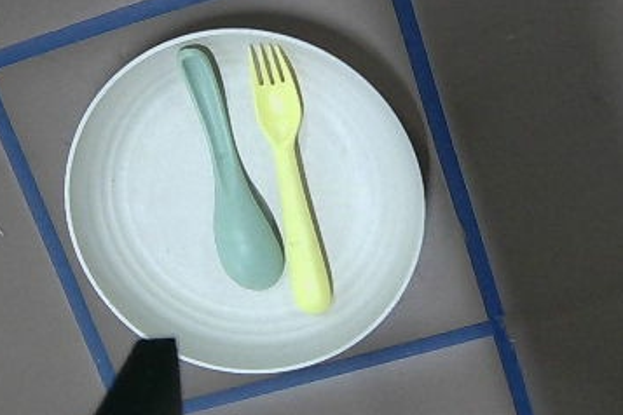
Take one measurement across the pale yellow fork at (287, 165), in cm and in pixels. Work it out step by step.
Actual size ≈ 16.1 cm
Endpoints: (268, 43), (312, 313)
Apparent size = √((312 − 268)² + (313 − 43)²) = 274 px
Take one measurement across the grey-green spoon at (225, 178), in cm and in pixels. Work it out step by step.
Actual size ≈ 15.1 cm
Endpoints: (182, 47), (262, 288)
Apparent size = √((262 − 182)² + (288 − 47)²) = 254 px
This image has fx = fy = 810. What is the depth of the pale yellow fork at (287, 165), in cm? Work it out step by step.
Distance from the camera = focal length × actual size / apparent size = 810 × 16.1 / 274 = 47.6 cm
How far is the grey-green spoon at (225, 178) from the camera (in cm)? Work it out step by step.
Distance from the camera = focal length × actual size / apparent size = 810 × 15.1 / 254 = 48.2 cm
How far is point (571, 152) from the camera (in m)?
0.460
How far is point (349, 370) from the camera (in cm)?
50.1
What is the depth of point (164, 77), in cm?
45.3
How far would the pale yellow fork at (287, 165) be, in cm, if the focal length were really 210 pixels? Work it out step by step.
Distance from the camera = focal length × actual size / apparent size = 210 × 16.1 / 274 = 12.3 cm
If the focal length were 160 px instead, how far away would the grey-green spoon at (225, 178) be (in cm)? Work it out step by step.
Distance from the camera = focal length × actual size / apparent size = 160 × 15.1 / 254 = 9.5 cm
